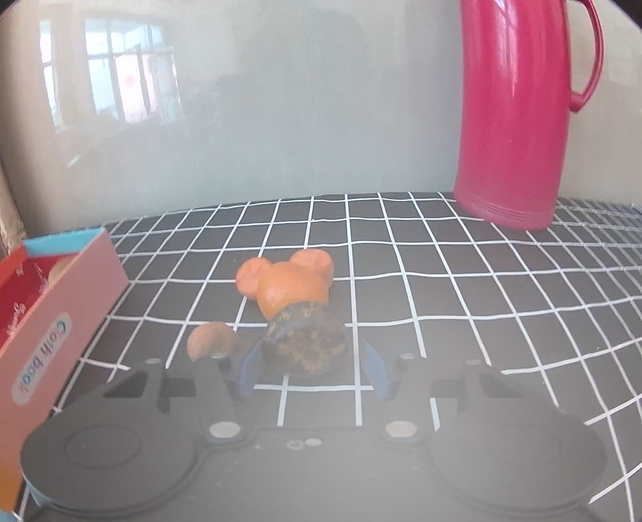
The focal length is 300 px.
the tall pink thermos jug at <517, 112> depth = 20.9 cm
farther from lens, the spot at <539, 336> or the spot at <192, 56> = The spot at <192, 56>
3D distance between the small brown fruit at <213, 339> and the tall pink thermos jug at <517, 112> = 32.0 cm
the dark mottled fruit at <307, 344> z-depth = 14.3 cm
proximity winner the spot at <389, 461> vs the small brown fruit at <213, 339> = The spot at <389, 461>
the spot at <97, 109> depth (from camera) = 31.1 cm
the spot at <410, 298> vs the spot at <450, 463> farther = The spot at <410, 298>
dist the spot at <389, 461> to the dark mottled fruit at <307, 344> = 9.7 cm
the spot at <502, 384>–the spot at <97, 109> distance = 53.4 cm
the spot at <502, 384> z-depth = 7.1 cm
